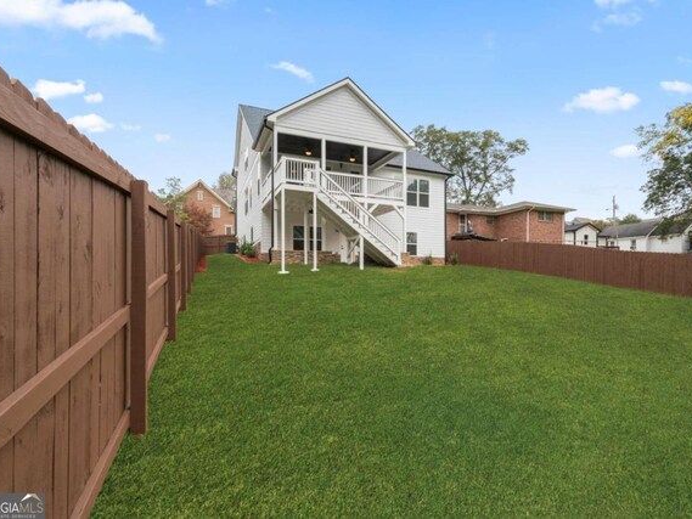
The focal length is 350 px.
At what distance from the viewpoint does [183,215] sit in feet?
106

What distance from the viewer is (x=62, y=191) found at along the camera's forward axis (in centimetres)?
163

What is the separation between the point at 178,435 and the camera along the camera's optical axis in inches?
110

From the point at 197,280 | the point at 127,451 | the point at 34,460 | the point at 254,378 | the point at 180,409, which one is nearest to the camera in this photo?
the point at 34,460

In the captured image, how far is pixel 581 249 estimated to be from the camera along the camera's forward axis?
1277cm

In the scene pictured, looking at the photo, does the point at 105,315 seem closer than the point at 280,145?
Yes

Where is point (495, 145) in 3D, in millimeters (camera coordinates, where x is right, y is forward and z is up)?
(15946, 36995, 12162)

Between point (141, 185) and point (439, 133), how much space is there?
38839mm

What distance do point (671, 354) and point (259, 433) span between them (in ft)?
20.5

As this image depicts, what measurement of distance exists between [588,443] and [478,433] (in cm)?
97

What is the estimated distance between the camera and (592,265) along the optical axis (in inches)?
488

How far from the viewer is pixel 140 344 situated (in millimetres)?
2677

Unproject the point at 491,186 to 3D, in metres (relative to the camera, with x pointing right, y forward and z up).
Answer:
(16.17, 38.46, 8.07)

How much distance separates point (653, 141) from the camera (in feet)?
49.4

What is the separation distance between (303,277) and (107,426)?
7.86m

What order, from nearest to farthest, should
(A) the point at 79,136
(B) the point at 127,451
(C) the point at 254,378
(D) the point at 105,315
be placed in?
(A) the point at 79,136, (D) the point at 105,315, (B) the point at 127,451, (C) the point at 254,378

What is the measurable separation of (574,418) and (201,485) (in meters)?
3.40

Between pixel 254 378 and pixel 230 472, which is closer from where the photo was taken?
pixel 230 472

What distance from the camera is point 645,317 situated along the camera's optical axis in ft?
23.7

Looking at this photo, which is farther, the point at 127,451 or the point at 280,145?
the point at 280,145

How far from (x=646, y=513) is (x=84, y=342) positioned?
12.1 ft

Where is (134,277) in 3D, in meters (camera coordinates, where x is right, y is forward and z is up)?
(-1.56, 2.65, -0.13)

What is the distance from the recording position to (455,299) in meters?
7.92
